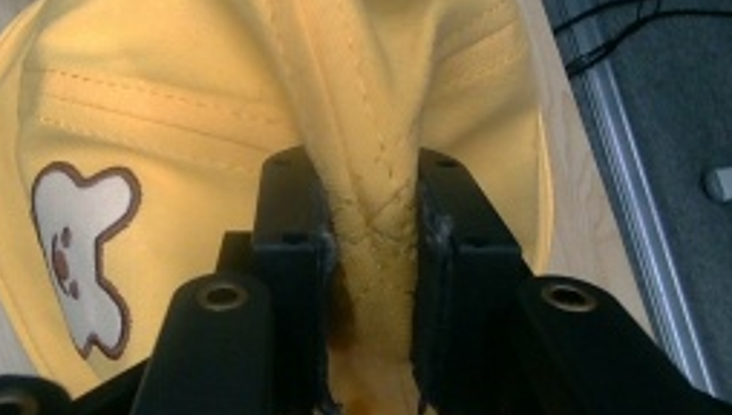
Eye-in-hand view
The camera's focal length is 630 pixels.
How much distance separates the camera from pixel 4,390 in cm? Round it. Tell me briefly.
=> Roughly 6 cm from the viewpoint.
At what distance from the camera does the yellow fabric at 364,246 appear in cm? Round it. Tell me briefly.
=> It's about 10 cm away.
Could you estimate how far pixel 370,226 is from the camera in cm? Round it. Tell me briefly.
=> Somewhere near 10 cm.
Which is farther from the spot the photo was taken from, pixel 589,7 or pixel 402,122? Tell me briefly.
=> The farther one is pixel 589,7.
How far is pixel 390,370 to the yellow fabric at 364,246 in cm? Round it. Tell me briefly.
=> They're about 2 cm apart.
In this picture, how far from the camera is pixel 53,171 in cm? Round it. Tell me briefly.
=> That's 12 cm.
What's the camera depth reading for pixel 390,370 in cm? Round it. Tell me briefly.
=> Somewhere near 10 cm.
Pixel 4,390 to pixel 589,7, how far in cm? Round it. Tell me briefly.
=> Roughly 158 cm in a straight line.
